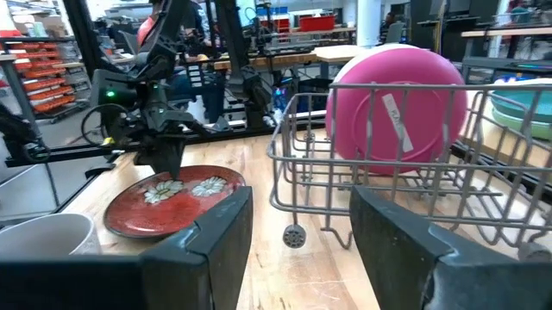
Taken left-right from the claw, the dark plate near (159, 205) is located 18.9 centimetres to the left.
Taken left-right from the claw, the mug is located 23.1 centimetres to the left.
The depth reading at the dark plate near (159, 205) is 43.5 centimetres.
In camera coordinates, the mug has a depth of 28.1 centimetres.
